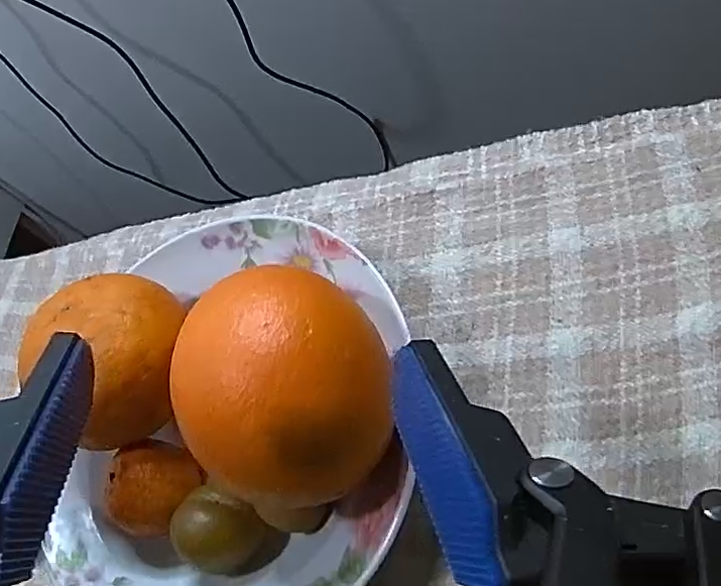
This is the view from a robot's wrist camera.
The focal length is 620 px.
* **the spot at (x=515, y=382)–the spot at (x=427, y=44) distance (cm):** 29.2
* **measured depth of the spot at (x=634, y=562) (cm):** 7.7
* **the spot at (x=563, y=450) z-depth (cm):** 18.8
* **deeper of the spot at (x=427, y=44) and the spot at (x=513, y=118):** spot at (x=513, y=118)
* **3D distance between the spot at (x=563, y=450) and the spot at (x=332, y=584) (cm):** 8.1
